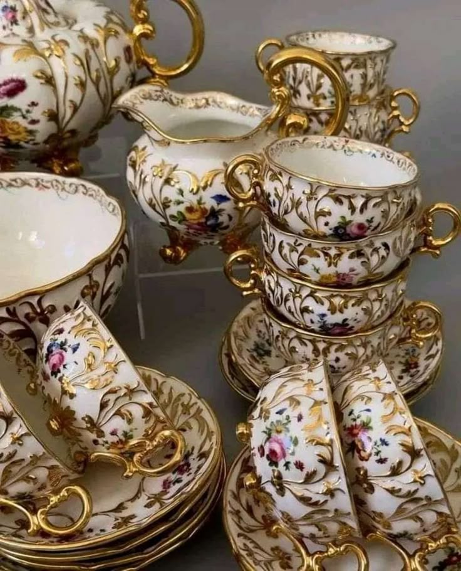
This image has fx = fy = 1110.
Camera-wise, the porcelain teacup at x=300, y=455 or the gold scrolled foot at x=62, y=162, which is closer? the porcelain teacup
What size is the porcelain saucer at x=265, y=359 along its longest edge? 14.8 cm
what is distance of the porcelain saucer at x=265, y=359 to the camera 75.6 cm
